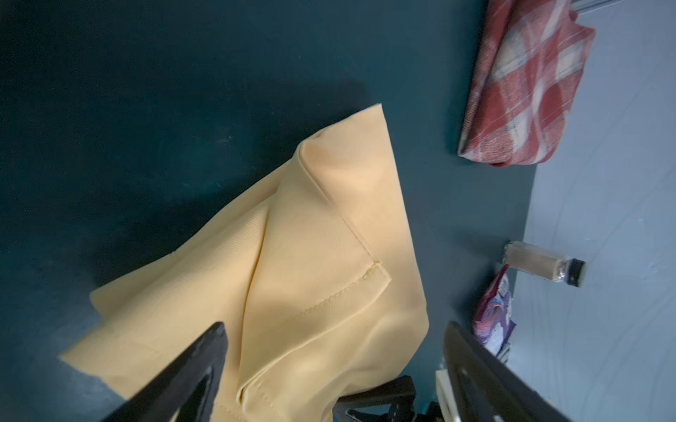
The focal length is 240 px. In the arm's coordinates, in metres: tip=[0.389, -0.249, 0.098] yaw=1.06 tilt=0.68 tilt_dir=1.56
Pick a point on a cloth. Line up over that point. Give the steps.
Cloth: pixel (299, 267)
Where the gripper would land: (273, 281)
Gap right in the image ~ 0.014 m
Gap up in the image ~ 0.007 m
Image right, in the arm's axes = (cos(yaw), sin(yaw)) = (cos(1.06), sin(1.06)) = (0.489, 0.872)
Image up, in the arm's axes = (-sin(yaw), cos(yaw)) = (-0.872, 0.489)
Move = gap right * image right + gap up * image up = 0.014 * (0.489, 0.872) + 0.007 * (-0.872, 0.489) = (0.001, 0.016) m
Target = tip + move = (0.389, -0.249) + (0.001, 0.016) = (0.390, -0.233) m
Distance to move = sqrt(0.001**2 + 0.016**2) = 0.016 m
Already lined up (within 0.02 m)? 0.016 < 0.02, so yes
